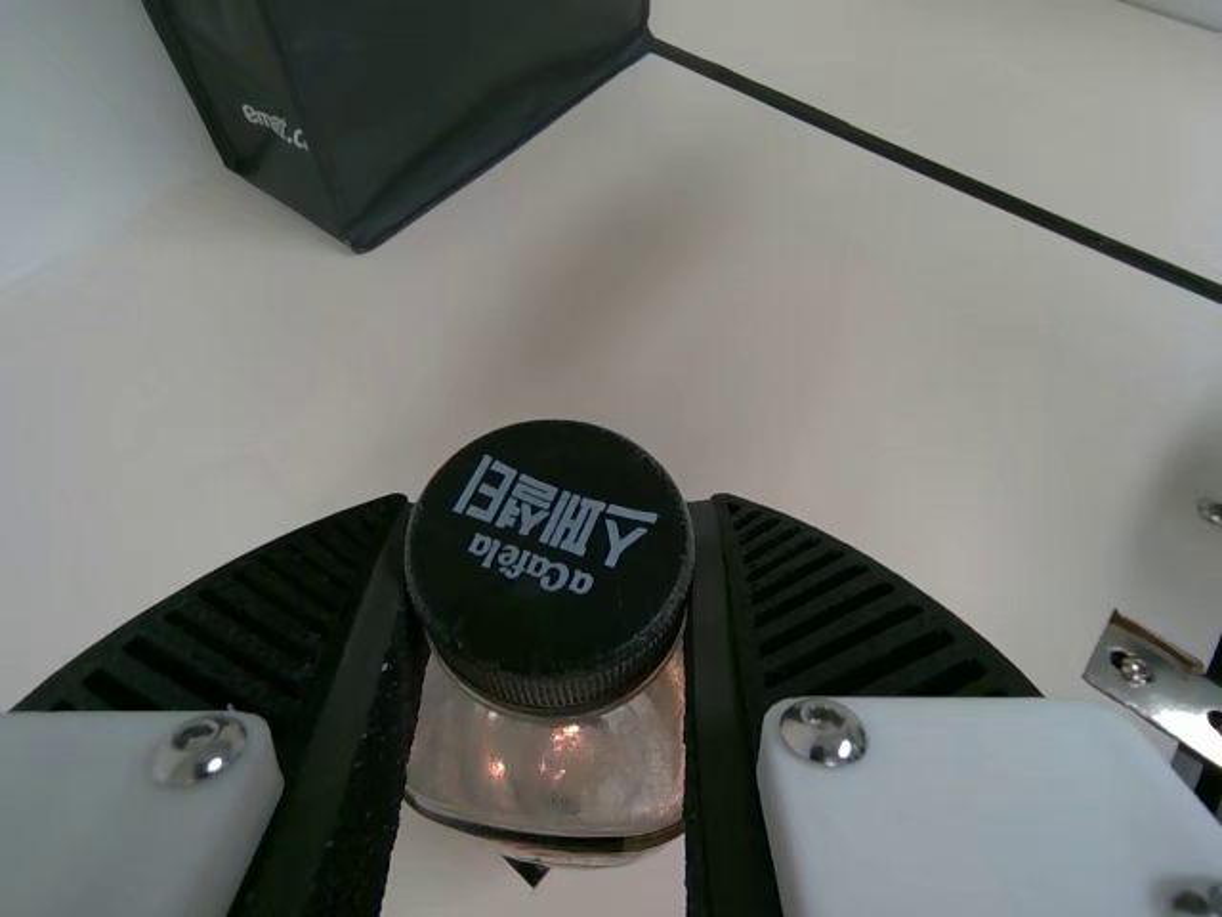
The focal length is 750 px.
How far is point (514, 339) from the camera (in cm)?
40.6
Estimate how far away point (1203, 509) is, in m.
0.352
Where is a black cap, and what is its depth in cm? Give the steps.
Location: (548, 535)
Opposite edges: (548, 421), (548, 713)
Apparent size = 713 - 421 = 292 px
Real size ≈ 4.2 cm
Distance from the camera = focal length · real size / apparent size = 750 · 4.2 / 292 = 10.8 cm
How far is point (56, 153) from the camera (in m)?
0.407
